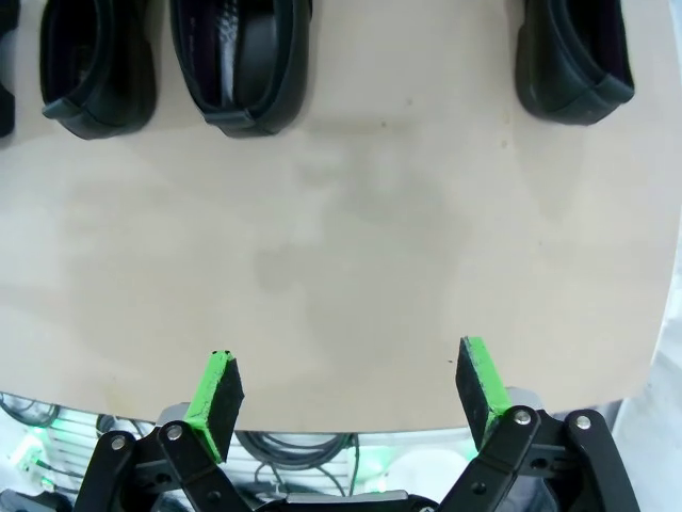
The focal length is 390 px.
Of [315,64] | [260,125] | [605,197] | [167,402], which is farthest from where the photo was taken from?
[167,402]

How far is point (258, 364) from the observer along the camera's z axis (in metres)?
0.331

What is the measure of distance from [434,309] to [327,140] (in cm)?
16.1

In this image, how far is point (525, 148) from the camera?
0.277 m

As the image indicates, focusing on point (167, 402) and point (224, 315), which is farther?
point (167, 402)

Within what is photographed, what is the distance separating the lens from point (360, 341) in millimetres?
323

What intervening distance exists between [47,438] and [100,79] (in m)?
0.721

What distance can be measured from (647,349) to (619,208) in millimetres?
171

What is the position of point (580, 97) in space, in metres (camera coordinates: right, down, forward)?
(0.152, -0.107, 0.196)

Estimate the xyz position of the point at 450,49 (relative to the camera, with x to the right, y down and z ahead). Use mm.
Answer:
(84, -167, 258)

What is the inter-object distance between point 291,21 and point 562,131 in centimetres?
22.9

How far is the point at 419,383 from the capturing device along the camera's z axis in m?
0.333

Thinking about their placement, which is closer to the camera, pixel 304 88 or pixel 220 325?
pixel 304 88

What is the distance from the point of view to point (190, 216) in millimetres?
297

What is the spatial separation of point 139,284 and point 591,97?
0.379m

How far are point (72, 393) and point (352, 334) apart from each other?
0.330 metres

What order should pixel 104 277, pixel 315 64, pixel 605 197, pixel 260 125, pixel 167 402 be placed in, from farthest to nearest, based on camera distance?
1. pixel 167 402
2. pixel 104 277
3. pixel 605 197
4. pixel 315 64
5. pixel 260 125

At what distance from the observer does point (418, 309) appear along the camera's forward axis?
0.314 metres

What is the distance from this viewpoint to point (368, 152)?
28.2cm

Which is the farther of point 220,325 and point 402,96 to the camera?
point 220,325

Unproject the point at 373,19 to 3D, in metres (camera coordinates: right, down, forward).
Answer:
(0.025, -0.188, 0.253)

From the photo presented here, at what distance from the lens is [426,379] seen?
33.2 cm

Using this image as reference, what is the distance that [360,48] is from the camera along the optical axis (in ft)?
0.855
